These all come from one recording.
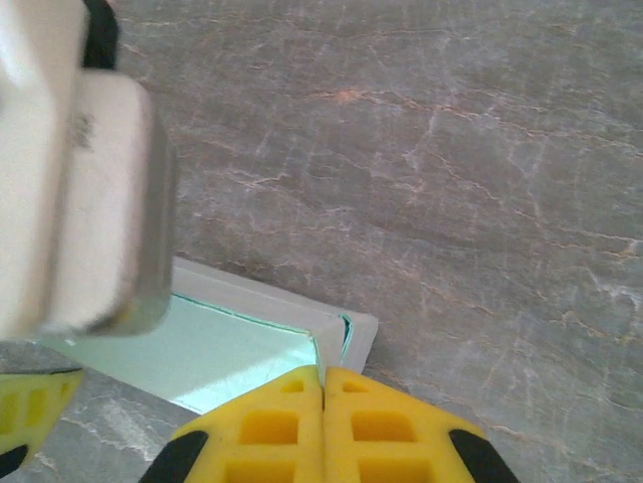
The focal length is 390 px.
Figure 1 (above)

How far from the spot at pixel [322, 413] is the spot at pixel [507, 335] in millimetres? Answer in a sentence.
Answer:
distance from the spot at pixel [507, 335] to the spot at pixel [322, 413] is roughly 178 millimeters
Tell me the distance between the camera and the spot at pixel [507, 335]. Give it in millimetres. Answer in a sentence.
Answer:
The z-distance from the camera to the spot at pixel [507, 335] is 214 millimeters.
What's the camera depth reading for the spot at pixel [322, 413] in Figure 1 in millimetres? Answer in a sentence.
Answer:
Measured from the camera, the spot at pixel [322, 413] in Figure 1 is 70 millimeters away.
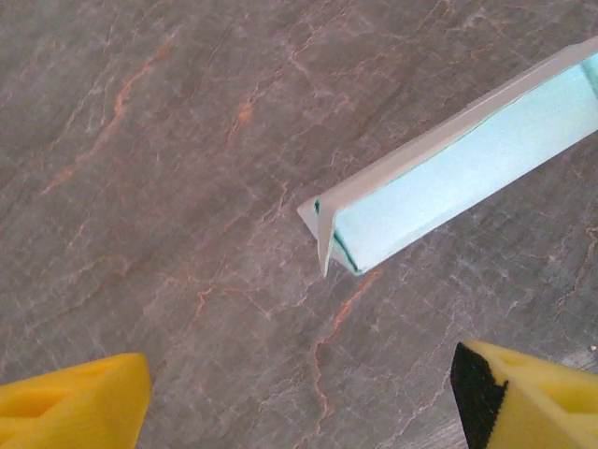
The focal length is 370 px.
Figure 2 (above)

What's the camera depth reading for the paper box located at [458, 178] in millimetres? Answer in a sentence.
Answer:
Relative to the camera, the paper box located at [458, 178] sits at a depth of 171 millimeters.
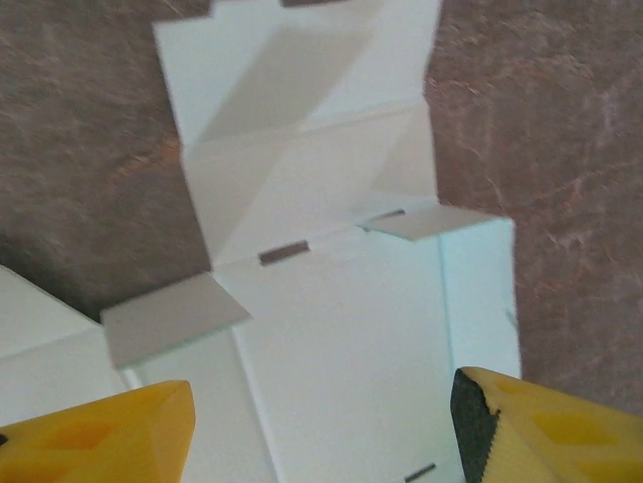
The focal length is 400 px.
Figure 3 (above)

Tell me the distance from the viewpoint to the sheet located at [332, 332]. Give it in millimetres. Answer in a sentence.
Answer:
Along the camera's viewing axis, the sheet located at [332, 332] is 170 millimeters out.
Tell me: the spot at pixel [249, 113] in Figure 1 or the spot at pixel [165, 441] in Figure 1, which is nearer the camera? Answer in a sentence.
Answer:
Of the spot at pixel [249, 113] in Figure 1 and the spot at pixel [165, 441] in Figure 1, the shallower in depth is the spot at pixel [165, 441] in Figure 1.
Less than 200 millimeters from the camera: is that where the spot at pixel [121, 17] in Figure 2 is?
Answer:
no
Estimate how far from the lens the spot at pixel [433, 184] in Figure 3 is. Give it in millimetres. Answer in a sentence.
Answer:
The spot at pixel [433, 184] in Figure 3 is at a depth of 173 millimeters.
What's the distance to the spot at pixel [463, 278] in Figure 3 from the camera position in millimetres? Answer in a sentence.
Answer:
Looking through the camera, the spot at pixel [463, 278] in Figure 3 is about 181 millimeters away.
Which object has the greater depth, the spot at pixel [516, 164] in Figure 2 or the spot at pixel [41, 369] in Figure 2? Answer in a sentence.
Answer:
From the camera's viewpoint, the farther of the spot at pixel [516, 164] in Figure 2 and the spot at pixel [41, 369] in Figure 2 is the spot at pixel [41, 369] in Figure 2.
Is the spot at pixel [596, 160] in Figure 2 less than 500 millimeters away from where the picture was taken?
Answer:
yes
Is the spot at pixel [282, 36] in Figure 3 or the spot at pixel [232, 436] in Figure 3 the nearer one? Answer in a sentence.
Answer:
Looking at the spot at pixel [282, 36] in Figure 3 and the spot at pixel [232, 436] in Figure 3, the camera sits closer to the spot at pixel [282, 36] in Figure 3.
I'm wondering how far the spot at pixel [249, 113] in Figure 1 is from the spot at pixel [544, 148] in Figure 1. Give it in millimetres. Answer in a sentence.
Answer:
The spot at pixel [544, 148] in Figure 1 and the spot at pixel [249, 113] in Figure 1 are 196 millimeters apart.
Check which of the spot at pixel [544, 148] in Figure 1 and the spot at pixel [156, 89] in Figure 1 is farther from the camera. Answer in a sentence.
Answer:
Checking the spot at pixel [544, 148] in Figure 1 against the spot at pixel [156, 89] in Figure 1, the farther from the camera turns out to be the spot at pixel [156, 89] in Figure 1.
